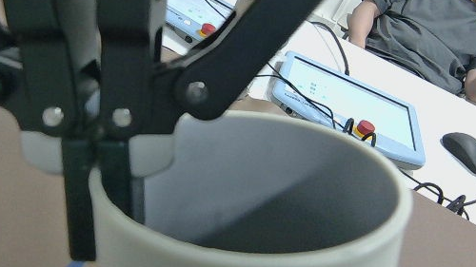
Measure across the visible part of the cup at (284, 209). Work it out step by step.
Real span ≈ 7.8 cm
Opposite edges: (93, 209), (410, 209)
Apparent span = 410 - 93 = 317 px
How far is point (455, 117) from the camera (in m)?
1.056
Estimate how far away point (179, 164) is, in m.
0.159
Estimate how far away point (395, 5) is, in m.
1.689
